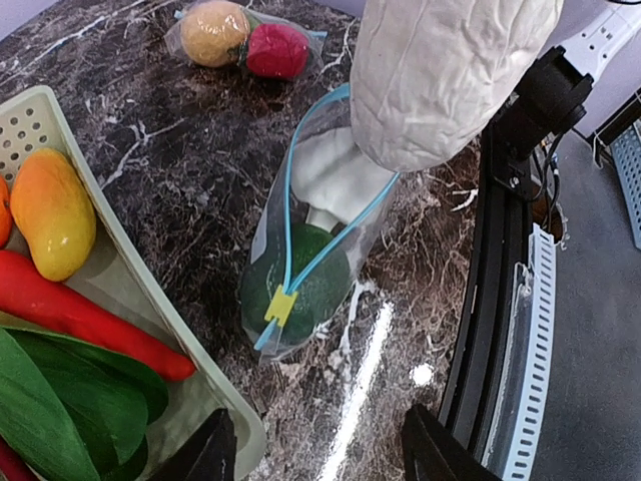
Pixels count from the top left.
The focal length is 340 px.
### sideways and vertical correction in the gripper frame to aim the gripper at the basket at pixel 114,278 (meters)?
Left by 0.150 meters and down by 0.029 meters

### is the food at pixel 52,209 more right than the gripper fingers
No

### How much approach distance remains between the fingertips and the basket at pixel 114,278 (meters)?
0.132 meters

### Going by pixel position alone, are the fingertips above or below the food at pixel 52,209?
Below

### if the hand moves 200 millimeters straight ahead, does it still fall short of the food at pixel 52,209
No

